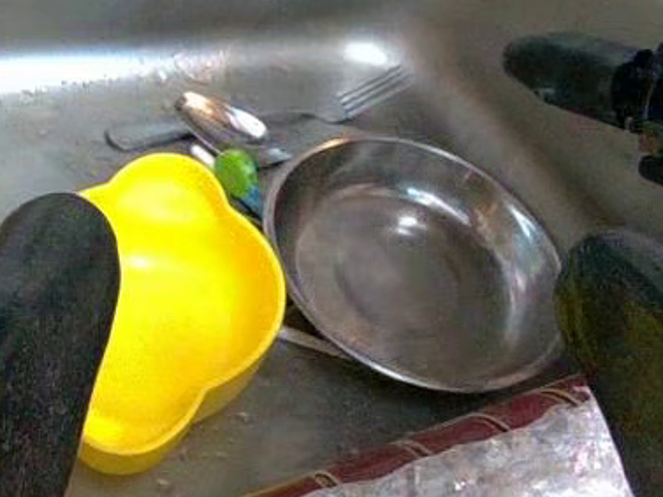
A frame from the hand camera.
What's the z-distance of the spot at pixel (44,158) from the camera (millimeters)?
357
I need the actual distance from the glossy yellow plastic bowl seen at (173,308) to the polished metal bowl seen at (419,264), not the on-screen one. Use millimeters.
141
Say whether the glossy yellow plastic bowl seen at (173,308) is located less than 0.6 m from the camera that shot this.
yes
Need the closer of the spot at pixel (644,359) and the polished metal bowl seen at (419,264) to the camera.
spot at pixel (644,359)
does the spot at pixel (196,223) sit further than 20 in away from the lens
no
